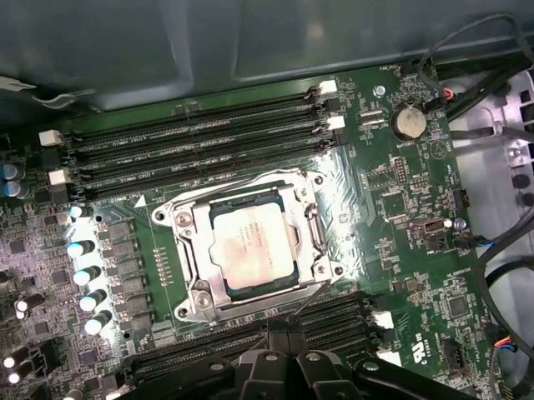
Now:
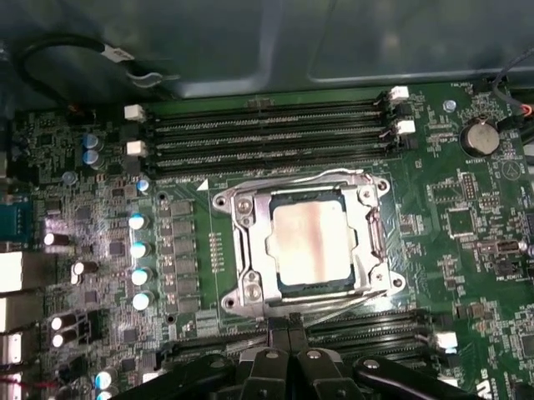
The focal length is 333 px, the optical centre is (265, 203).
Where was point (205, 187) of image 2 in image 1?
[142, 204]
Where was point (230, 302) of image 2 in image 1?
[184, 310]
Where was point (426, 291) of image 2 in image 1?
[365, 273]
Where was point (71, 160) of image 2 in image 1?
out of view
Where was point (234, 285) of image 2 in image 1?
[185, 295]
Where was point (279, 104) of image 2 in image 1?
[209, 107]
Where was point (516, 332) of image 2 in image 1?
[444, 297]
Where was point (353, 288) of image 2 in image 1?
[298, 283]
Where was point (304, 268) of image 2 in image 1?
[250, 271]
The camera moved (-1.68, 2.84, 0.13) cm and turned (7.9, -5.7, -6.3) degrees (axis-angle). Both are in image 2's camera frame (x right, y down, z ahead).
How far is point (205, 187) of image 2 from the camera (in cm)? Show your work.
In image 1: (142, 204)
Lens distortion: small
Without the rotation = (142, 204) rotated by (-7.9, 5.7, 6.3) degrees = (176, 238)
Parallax in y = 238 − 187 = 51 px
Pixels from centre = 238 − 203 = 35 px
Depth = (focal length × move down − pixels from centre × move ahead) ÷ parallax = (333 × 2.84 − 35 × 0.13) ÷ 51 = (945.72 − 4.55) ÷ 51 = 941.17 ÷ 51 = 18.5 cm
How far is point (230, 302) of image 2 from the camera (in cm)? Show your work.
In image 1: (184, 310)
Lens distortion: small
Without the rotation = (184, 310) rotated by (-7.9, 5.7, 6.3) degrees = (201, 352)
Parallax in y = 352 − 302 = 50 px
Pixels from centre = 352 − 203 = 149 px
Depth = (focal length × move down − pixels from centre × move ahead) ÷ parallax = (333 × 2.84 − 149 × 0.13) ÷ 50 = (945.72 − 19.37) ÷ 50 = 926.35 ÷ 50 = 18.5 cm
